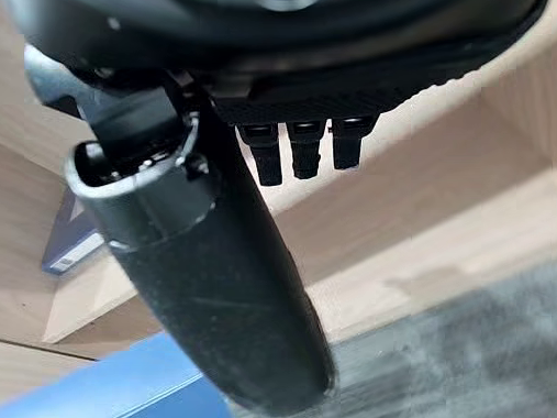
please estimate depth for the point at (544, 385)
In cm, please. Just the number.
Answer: 48.5
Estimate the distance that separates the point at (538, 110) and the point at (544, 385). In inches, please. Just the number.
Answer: 15.2
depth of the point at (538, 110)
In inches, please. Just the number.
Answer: 18.7
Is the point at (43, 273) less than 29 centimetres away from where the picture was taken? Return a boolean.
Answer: false
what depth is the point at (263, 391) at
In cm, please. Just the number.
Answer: 9.3
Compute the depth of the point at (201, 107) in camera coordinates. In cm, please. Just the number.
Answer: 6.3
